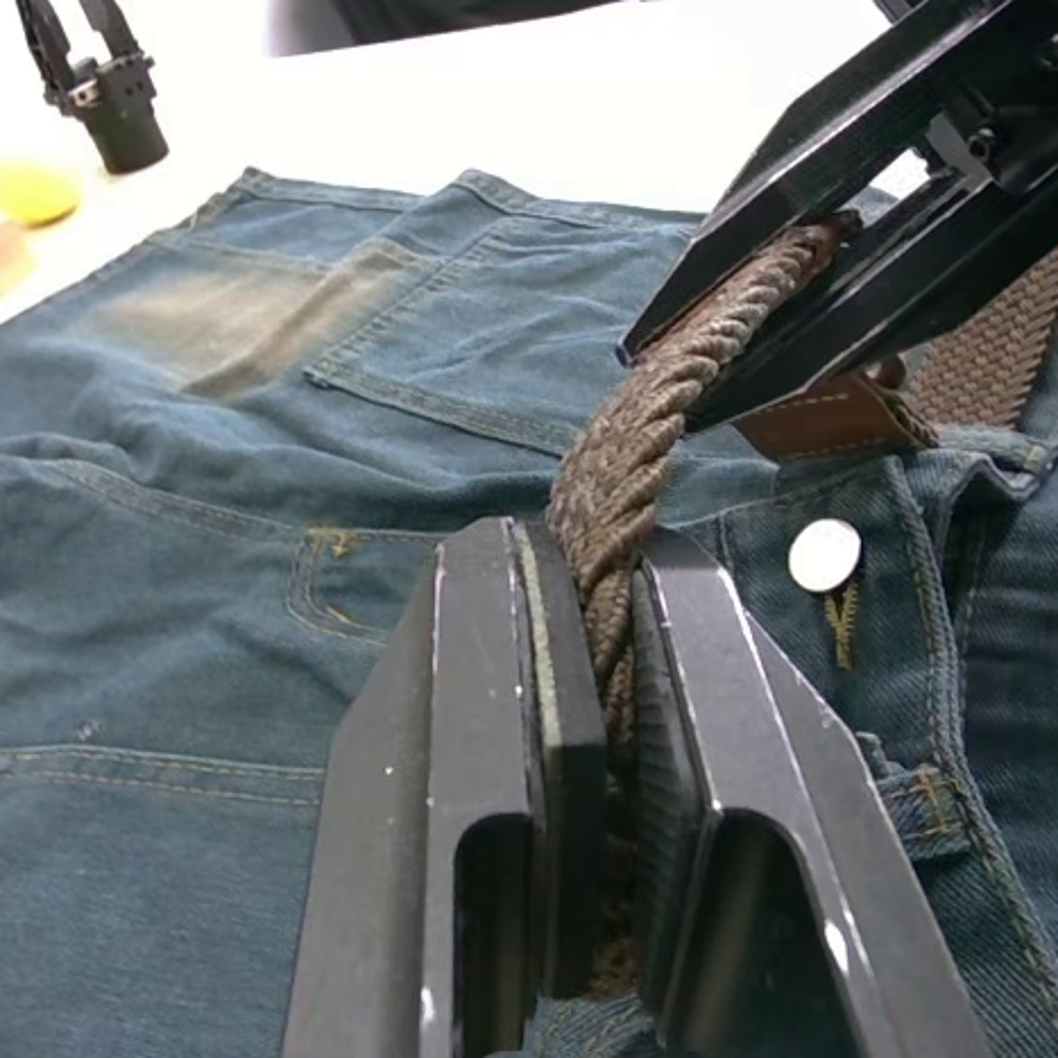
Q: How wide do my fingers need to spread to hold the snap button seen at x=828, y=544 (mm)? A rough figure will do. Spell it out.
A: Sixteen millimetres
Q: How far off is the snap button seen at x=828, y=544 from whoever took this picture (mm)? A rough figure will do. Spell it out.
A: Two hundred nine millimetres
